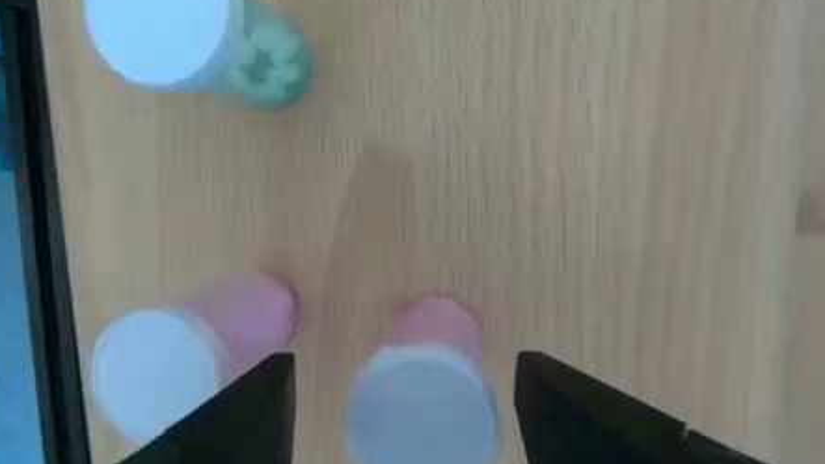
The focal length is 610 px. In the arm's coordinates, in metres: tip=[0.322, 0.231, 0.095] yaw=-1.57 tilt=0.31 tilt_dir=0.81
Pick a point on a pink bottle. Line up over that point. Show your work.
Pink bottle: at (419, 401)
Spot straight below the gripper: (419, 382)
Offset right in the picture ≈ 0.001 m
Offset up in the picture ≈ -0.001 m
Picture right, in the arm's axes = (cos(yaw), sin(yaw)) = (cos(-1.57), sin(-1.57)) = (0.001, -1.000)
Picture up, in the arm's axes = (-sin(yaw), cos(yaw)) = (1.000, 0.001)
Move = offset right × picture right + offset up × picture up = 0.001 × (0.001, -1.000) + (-0.001) × (1.000, 0.001) = (-0.001, -0.001) m
Goal = tip + move = (0.322, 0.231) + (-0.001, -0.001) = (0.321, 0.230) m
Length of the move = √((-0.001)² + (-0.001)²) = 0.001 m
Lined up already (within 0.02 m)? 0.001 < 0.02, so yes
